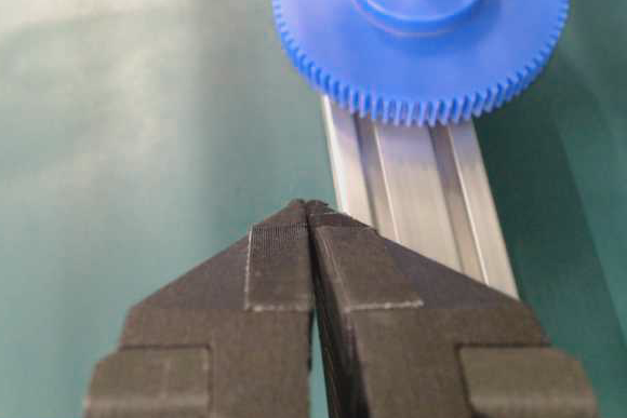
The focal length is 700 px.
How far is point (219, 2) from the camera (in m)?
0.35
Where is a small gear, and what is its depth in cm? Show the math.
Location: (436, 46)
Edges: (276, 27), (563, 27)
Apparent size = 563 - 276 = 287 px
True size: about 11.0 cm
Depth = focal length * true size / apparent size = 700 * 11.0 / 287 = 26.8 cm
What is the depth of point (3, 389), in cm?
28.1
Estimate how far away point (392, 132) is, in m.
0.29
